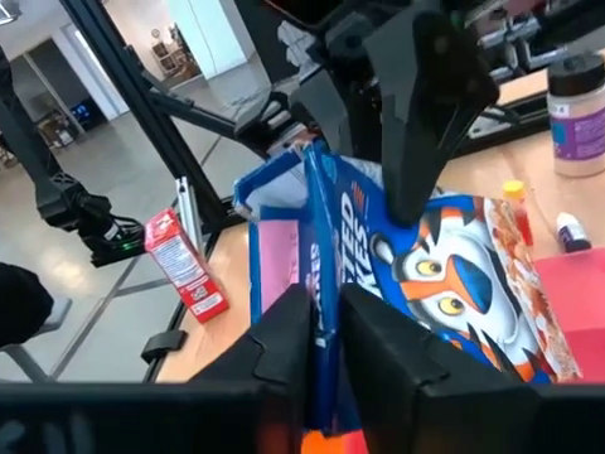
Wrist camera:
Camera distance of the box at [318, 270]? ~0.095 meters
Camera distance of the spot at pixel [174, 35]? ~4.377 meters
Camera distance of the spot at pixel [562, 305]? ~0.290 meters
Camera distance of the spot at pixel [92, 222]? ~0.700 meters
Camera distance of the spot at pixel [419, 295]? ~0.121 meters
Camera distance of the spot at pixel [261, 29]? ~3.605 meters
The spot at pixel [372, 399] is how far from the camera? ~0.079 meters
